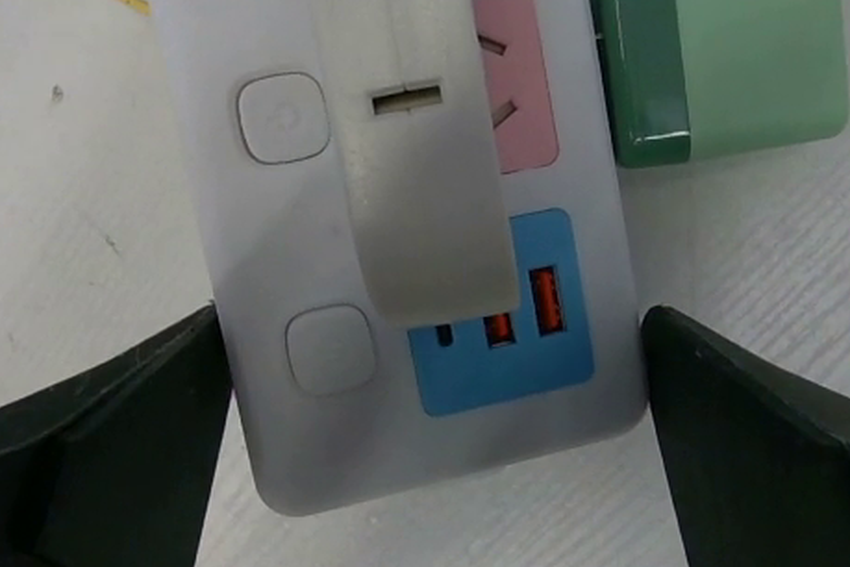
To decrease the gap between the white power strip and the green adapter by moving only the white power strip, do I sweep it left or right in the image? right
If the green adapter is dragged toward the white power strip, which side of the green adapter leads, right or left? left
